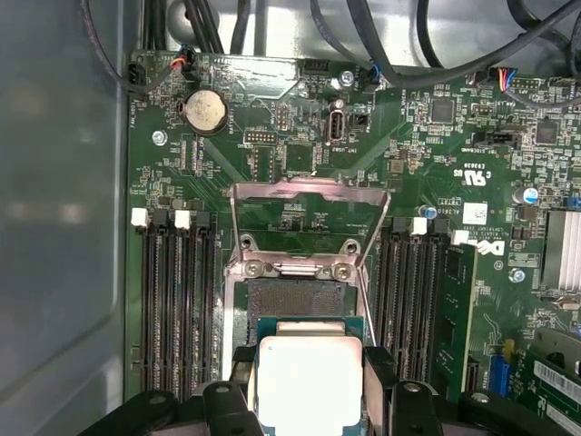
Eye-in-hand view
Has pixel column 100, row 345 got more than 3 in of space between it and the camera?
Yes.
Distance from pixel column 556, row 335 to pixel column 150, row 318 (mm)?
201 mm.
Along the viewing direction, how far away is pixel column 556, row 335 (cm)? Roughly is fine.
17 cm.
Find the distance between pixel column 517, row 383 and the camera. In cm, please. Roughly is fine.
18 cm.
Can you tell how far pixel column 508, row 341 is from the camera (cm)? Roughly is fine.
19 cm.
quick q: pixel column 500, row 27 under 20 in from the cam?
Yes.
